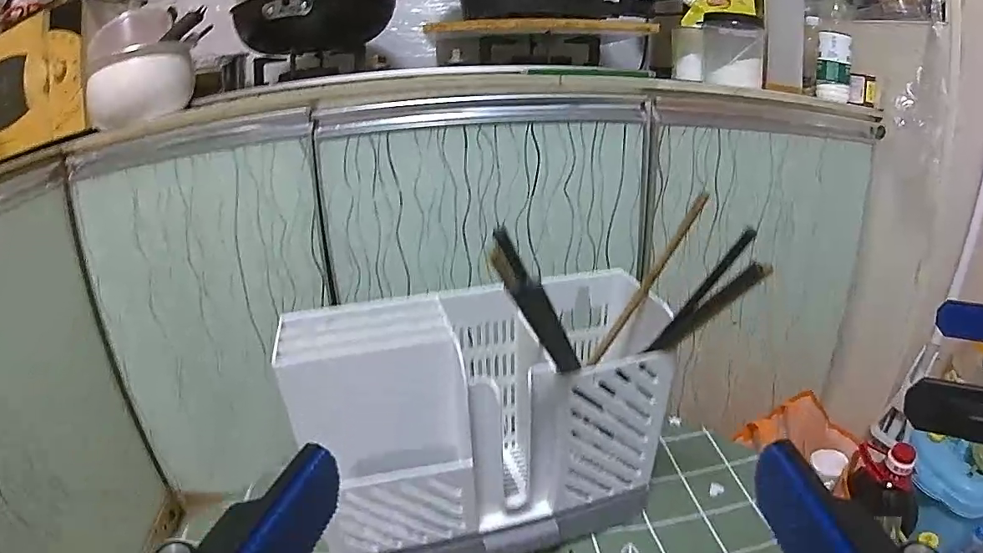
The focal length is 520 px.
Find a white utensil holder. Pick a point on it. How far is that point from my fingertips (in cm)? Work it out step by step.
Where the fingertips would meet: pixel (542, 444), depth: about 13.1 cm
White utensil holder: pixel (452, 427), depth: about 29.7 cm
Ahead = object depth - fingertip depth = 29.7 - 13.1 = 16.6 cm
Right of the fingertips: about -5.3 cm
Down from the fingertips: about 3.4 cm
Straight-line distance = sqrt(ahead^2 + right^2 + down^2) = sqrt(16.6^2 + (-5.3)^2 + 3.4^2) = 17.8 cm
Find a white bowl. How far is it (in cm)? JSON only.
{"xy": [136, 83], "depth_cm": 50.3}
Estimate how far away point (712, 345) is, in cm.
82.4
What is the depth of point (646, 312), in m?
0.346
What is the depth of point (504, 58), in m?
0.894
